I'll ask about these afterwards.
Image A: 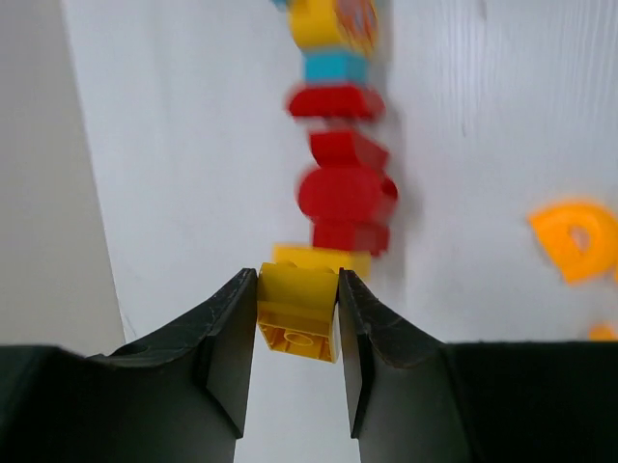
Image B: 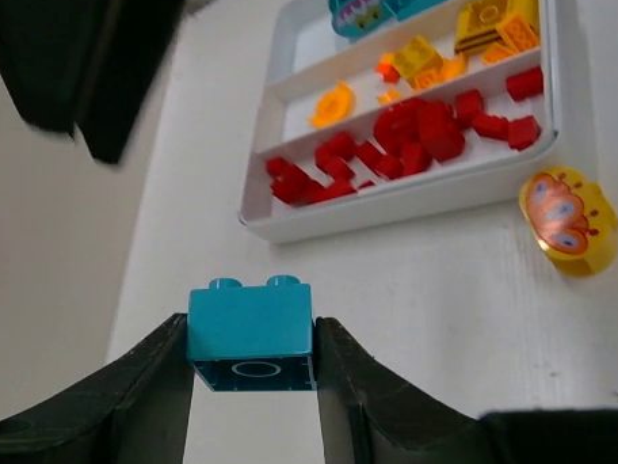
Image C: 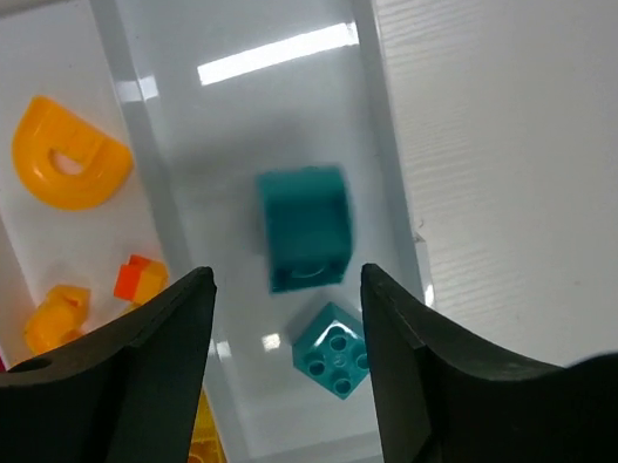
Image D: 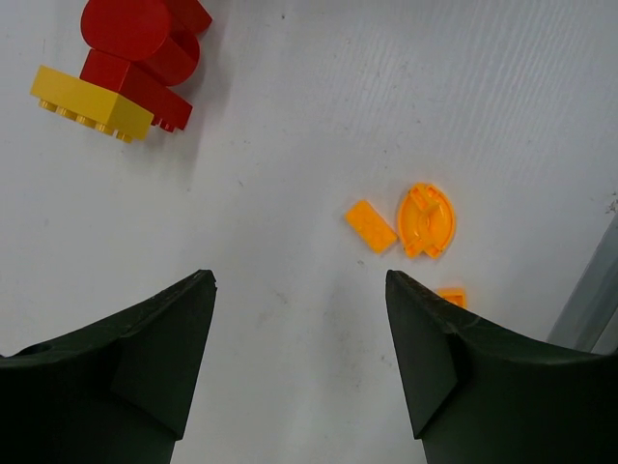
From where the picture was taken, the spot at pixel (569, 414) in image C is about 4.1 cm away.
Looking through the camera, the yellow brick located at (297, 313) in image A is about 13.8 cm away.
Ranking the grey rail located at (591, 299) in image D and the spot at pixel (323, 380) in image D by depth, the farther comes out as the spot at pixel (323, 380) in image D.
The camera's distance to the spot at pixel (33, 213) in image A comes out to 45.0 cm.
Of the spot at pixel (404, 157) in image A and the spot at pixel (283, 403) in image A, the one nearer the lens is the spot at pixel (404, 157) in image A.
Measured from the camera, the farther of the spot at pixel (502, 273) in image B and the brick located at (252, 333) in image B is the spot at pixel (502, 273) in image B.
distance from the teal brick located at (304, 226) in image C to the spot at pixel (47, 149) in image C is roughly 11.7 cm
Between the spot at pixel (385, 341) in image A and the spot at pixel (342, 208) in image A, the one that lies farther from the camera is the spot at pixel (342, 208) in image A.
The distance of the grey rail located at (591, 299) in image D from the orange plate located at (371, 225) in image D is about 12.5 cm.
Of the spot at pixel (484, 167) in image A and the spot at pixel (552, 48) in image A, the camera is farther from the spot at pixel (484, 167) in image A.
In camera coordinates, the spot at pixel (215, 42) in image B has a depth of 72.7 cm.
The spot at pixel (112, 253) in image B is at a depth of 63.2 cm.
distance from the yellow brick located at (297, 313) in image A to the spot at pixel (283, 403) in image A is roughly 31.0 cm
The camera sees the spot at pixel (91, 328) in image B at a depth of 58.7 cm.
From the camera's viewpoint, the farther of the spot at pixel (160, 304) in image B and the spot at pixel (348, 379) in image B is the spot at pixel (160, 304) in image B.
